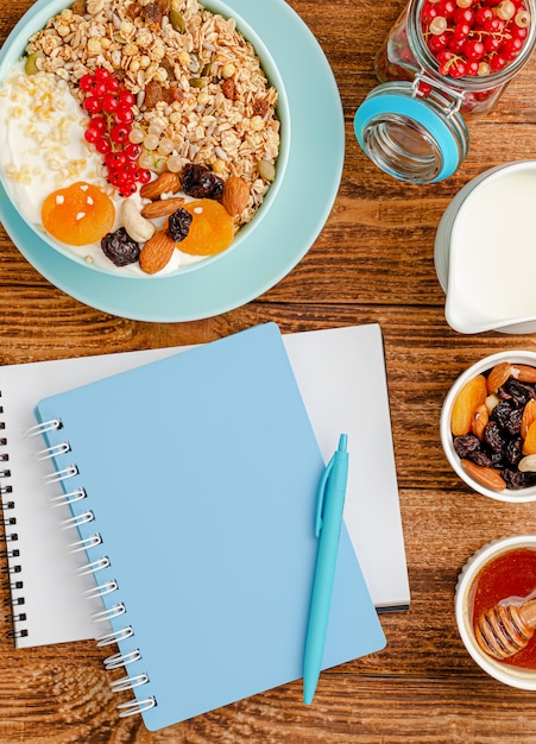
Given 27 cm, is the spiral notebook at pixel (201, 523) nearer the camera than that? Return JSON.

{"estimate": false}

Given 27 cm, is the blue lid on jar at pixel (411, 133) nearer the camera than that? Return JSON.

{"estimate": false}

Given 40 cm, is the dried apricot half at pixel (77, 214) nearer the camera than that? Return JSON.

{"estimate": false}

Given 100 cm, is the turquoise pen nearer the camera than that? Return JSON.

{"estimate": true}

